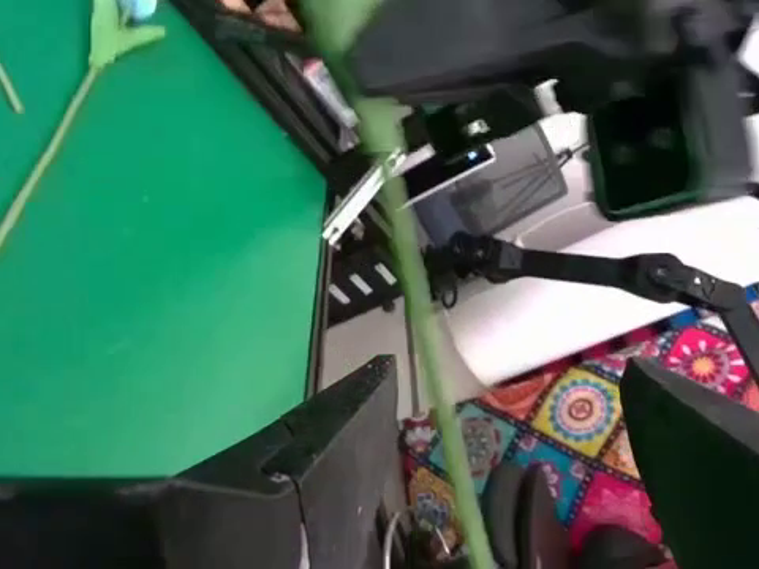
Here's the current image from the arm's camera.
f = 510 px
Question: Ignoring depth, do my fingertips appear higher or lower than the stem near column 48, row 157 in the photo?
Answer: Lower

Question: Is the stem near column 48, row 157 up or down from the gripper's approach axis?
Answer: Up

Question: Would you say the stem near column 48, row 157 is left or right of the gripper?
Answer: Left

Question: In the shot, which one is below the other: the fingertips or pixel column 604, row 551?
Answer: Pixel column 604, row 551

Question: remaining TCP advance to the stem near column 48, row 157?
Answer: Roughly 0.229 metres

